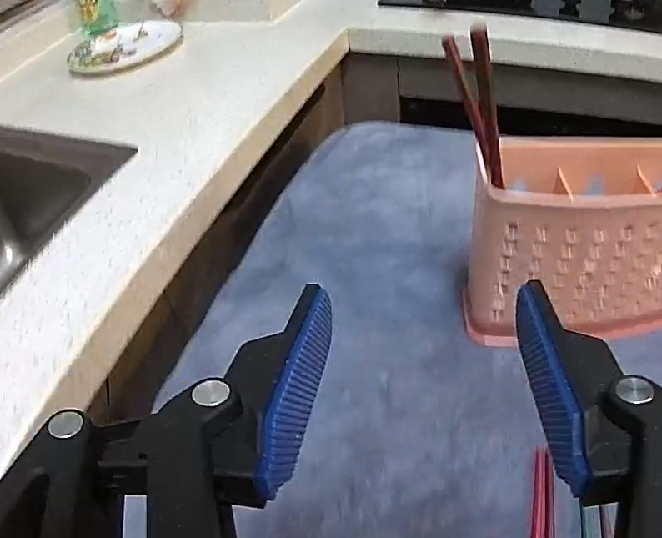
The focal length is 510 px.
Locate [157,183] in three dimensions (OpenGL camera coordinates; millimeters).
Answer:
(-168, 75, -472)

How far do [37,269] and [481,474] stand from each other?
38.3cm

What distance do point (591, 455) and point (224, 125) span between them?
530 mm

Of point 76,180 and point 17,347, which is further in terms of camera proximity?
point 76,180

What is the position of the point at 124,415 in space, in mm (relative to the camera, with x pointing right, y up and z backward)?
(-174, -129, -396)

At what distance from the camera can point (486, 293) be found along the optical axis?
349 mm

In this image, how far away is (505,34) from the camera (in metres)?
0.665

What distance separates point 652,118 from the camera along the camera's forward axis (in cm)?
66.4

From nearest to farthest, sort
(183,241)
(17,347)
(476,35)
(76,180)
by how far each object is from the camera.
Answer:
(476,35), (17,347), (183,241), (76,180)

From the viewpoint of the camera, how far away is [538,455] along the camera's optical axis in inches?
12.22

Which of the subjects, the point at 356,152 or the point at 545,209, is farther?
the point at 356,152

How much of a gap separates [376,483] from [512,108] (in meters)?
0.633

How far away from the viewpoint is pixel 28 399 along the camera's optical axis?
309 mm

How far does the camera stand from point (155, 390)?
44.4 centimetres

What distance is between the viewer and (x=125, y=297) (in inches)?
15.03

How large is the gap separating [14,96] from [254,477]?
84.0 cm

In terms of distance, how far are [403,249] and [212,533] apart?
1.357 feet

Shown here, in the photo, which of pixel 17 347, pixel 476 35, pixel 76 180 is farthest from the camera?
pixel 76 180

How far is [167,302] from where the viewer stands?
464 mm

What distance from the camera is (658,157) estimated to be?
30.9cm

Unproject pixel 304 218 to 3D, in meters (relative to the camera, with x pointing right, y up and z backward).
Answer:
(-0.026, 0.049, -0.505)

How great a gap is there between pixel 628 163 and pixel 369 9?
0.605 meters

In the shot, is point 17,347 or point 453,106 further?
point 453,106
